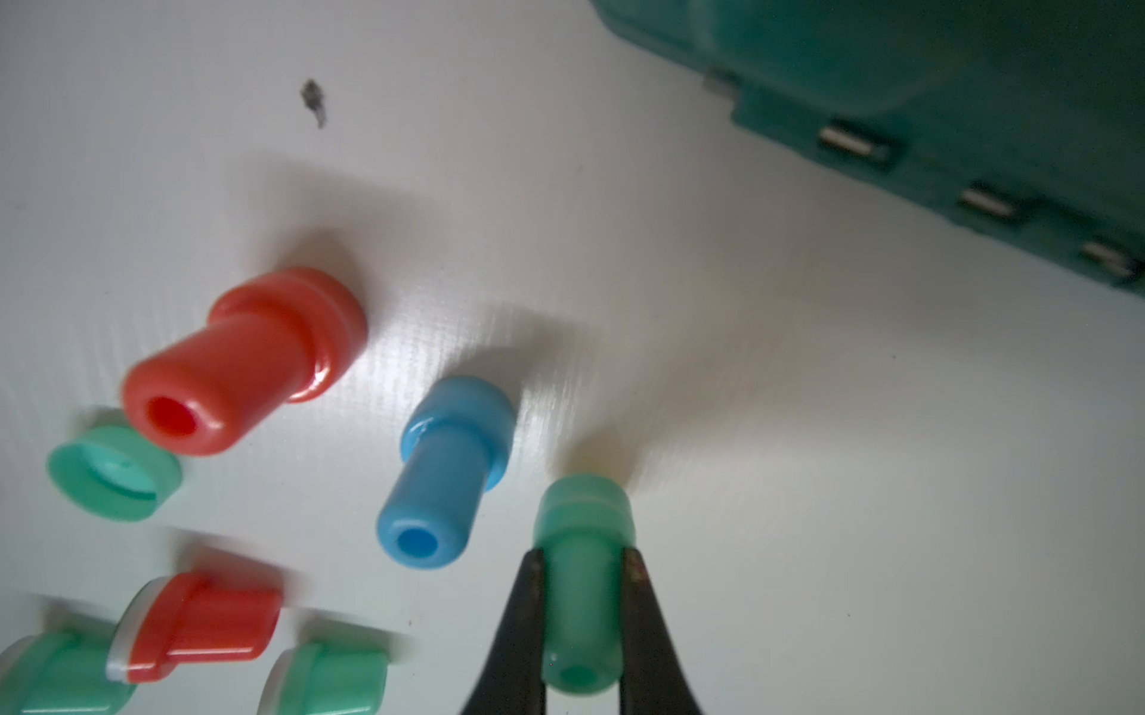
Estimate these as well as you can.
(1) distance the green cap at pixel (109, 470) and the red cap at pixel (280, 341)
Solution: Roughly 87 millimeters.
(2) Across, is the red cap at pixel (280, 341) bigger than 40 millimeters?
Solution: No
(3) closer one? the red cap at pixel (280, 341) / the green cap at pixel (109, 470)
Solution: Closer: the red cap
